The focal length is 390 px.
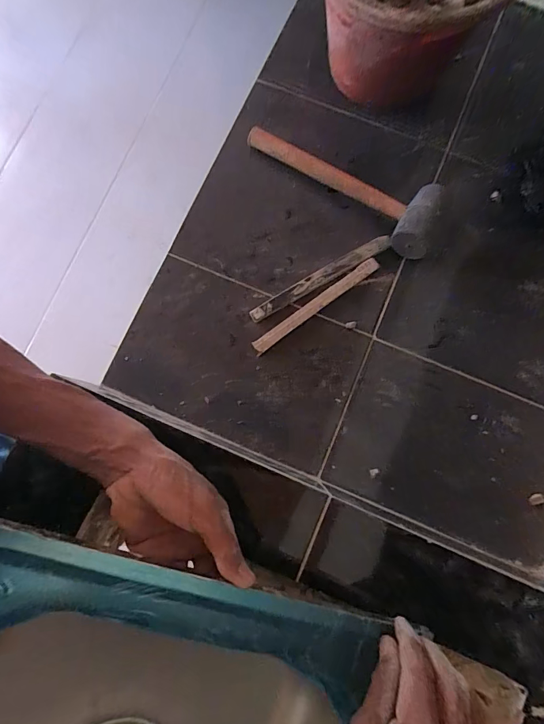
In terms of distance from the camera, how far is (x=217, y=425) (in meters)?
0.48

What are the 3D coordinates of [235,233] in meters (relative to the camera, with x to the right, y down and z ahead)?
(-0.051, -0.180, 0.538)

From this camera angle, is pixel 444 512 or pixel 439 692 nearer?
pixel 439 692

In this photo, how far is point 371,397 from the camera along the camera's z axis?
48.9 cm

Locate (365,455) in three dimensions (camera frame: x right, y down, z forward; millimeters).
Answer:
(115, 116, 476)

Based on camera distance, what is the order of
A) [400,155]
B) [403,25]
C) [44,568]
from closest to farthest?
[44,568]
[403,25]
[400,155]

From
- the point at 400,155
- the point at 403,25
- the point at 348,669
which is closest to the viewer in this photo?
the point at 348,669

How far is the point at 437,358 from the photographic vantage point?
1.638 ft

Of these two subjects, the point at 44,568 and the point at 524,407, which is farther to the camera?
the point at 524,407

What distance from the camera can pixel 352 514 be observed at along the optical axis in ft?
1.19

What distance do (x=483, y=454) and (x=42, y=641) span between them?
1.678ft

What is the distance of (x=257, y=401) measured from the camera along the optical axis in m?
0.49

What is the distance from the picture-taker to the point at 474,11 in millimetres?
436

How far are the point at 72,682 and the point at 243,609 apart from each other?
0.21 meters

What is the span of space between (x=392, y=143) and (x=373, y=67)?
12.4 cm

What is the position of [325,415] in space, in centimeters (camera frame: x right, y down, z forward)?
(6.7, 6.8, 48.5)

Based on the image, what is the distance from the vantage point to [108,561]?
264mm

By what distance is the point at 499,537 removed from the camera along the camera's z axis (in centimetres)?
46.7

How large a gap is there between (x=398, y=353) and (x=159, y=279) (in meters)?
0.33

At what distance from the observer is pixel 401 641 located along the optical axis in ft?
0.95

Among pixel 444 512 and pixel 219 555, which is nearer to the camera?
pixel 219 555

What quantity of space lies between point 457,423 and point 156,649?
0.42 meters

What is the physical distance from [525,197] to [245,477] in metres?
0.50
